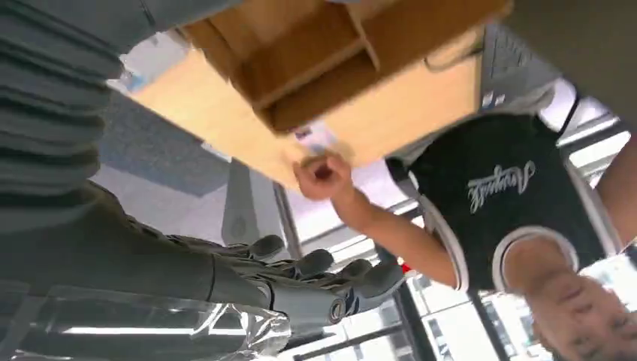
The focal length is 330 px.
### Quick one: depth of point <238, 218>?
1452 millimeters

### Who's closer to the camera, point <392, 67> or point <346, 235>?
Point <392, 67>

### How far away does point <339, 86> sit from the point where this was shot?
253 millimeters

### Tell me how far it is between point <290, 57> and point <339, 86>.
44 millimeters

